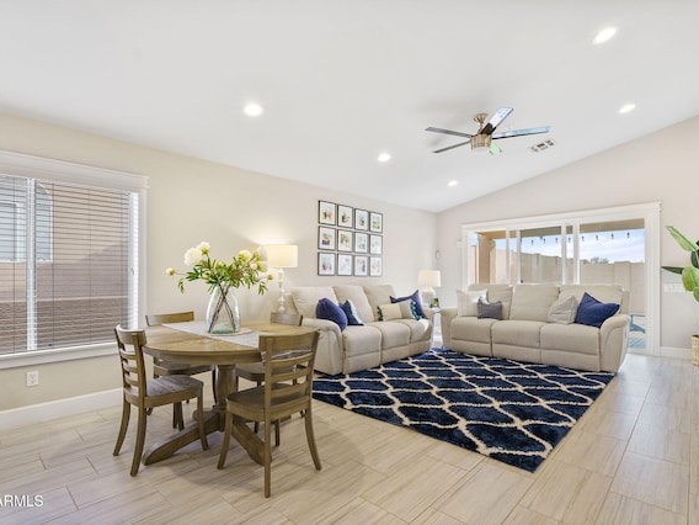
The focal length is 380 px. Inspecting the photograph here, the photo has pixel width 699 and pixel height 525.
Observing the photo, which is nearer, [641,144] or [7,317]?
[7,317]

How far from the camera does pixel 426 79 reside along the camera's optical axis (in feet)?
11.2

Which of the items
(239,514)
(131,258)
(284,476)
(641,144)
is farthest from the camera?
(641,144)

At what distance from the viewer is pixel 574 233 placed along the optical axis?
630 centimetres

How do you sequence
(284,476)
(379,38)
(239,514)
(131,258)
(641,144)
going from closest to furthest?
1. (239,514)
2. (284,476)
3. (379,38)
4. (131,258)
5. (641,144)

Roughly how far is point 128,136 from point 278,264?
1.98 m

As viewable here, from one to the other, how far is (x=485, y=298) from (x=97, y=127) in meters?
5.25

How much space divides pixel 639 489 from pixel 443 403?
4.96 feet

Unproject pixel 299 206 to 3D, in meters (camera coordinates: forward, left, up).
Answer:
(5.28, 0.68, 0.77)

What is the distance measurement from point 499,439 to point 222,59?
332 centimetres

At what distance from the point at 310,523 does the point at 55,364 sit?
105 inches

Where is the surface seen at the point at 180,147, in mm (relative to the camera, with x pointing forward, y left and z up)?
(3879, 1710, 1163)

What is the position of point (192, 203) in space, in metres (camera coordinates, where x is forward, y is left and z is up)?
(4.09, 1.67, 0.62)

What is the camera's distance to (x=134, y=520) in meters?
1.81

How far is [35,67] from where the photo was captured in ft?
8.36

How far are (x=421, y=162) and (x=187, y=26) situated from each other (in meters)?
3.50

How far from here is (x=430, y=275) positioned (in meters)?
6.79

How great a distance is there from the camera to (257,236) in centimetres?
474

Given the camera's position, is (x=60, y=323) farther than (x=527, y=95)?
No

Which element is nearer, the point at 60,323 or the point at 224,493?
the point at 224,493

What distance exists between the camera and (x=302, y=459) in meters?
2.43

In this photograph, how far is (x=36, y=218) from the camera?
3.13 metres

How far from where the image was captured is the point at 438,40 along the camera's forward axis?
291 cm
